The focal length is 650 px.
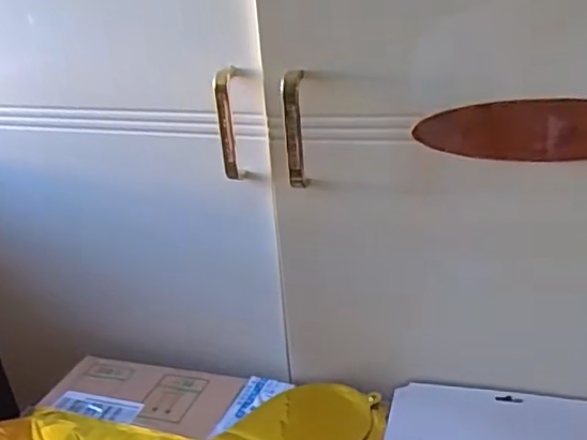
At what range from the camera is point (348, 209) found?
66.0 cm

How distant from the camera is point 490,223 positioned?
678mm

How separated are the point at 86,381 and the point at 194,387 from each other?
0.131m

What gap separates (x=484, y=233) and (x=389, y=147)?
136 mm

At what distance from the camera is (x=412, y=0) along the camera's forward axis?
736mm

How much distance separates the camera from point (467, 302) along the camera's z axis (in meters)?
0.689

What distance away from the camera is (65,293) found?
1.032m

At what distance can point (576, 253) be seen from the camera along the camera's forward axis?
2.200 feet

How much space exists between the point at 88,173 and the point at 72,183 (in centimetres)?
2.8

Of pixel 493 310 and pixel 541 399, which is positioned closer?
pixel 541 399

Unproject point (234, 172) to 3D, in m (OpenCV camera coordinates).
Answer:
(-0.057, -0.043, 0.633)

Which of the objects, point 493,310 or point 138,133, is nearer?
point 493,310

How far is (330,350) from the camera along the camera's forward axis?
0.681m

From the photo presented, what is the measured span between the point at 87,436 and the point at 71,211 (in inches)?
18.20

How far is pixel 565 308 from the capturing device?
67.4 centimetres

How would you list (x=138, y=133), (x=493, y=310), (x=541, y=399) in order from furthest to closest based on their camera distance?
1. (x=138, y=133)
2. (x=493, y=310)
3. (x=541, y=399)

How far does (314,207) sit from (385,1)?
0.248 m

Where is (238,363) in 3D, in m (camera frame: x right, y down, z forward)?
(-0.099, 0.257, 1.144)

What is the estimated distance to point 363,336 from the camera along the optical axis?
686 mm

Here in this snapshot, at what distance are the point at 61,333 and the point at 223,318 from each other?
0.266m

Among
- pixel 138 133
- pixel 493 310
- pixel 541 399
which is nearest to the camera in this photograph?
pixel 541 399

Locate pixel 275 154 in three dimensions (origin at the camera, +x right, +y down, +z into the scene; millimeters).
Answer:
(-17, -59, 616)
